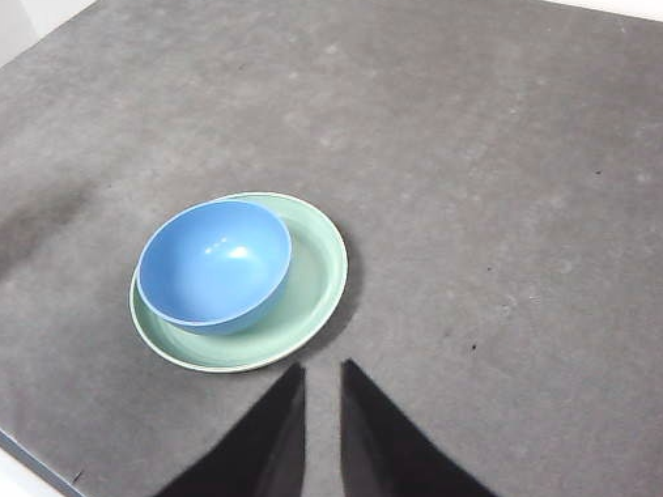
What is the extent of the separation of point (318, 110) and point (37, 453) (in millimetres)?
460

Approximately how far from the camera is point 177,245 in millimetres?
541

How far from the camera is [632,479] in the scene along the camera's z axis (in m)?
0.418

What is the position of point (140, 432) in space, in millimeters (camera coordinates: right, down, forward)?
(-154, 149, 478)

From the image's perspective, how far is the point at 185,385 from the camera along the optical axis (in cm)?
49.9

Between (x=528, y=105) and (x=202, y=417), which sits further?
(x=528, y=105)

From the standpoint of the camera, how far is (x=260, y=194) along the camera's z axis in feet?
1.955

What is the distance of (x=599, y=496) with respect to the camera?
0.413 meters

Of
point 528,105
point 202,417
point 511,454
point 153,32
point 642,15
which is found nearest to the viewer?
point 511,454

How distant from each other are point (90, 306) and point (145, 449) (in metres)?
0.161

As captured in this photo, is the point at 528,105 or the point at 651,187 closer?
the point at 651,187

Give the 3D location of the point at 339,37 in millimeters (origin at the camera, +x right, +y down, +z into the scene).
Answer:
(11, -286, 795)

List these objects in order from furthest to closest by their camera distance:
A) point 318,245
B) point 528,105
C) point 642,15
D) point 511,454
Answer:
point 642,15
point 528,105
point 318,245
point 511,454

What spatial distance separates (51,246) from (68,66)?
0.338 m

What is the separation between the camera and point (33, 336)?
0.545 metres

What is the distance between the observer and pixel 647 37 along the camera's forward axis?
2.367 ft

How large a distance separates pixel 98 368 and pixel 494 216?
0.392m

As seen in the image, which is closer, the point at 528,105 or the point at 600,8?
the point at 528,105

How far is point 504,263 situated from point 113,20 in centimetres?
69.9

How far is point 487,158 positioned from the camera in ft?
2.049

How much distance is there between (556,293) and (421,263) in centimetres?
11.8

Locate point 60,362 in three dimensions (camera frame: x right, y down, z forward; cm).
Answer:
(-24.1, 10.2, 52.5)

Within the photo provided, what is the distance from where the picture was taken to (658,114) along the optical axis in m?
0.638
